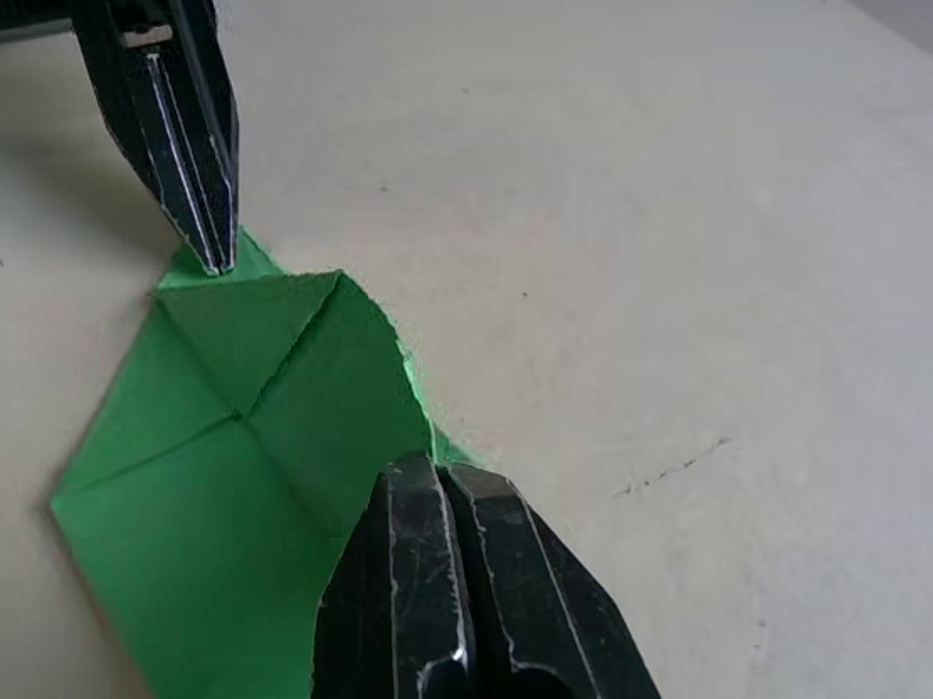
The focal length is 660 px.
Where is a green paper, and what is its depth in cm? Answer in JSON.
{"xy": [210, 499], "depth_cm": 13.3}
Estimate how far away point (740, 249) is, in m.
0.19
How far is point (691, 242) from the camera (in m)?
0.19
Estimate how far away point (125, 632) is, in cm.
11.4
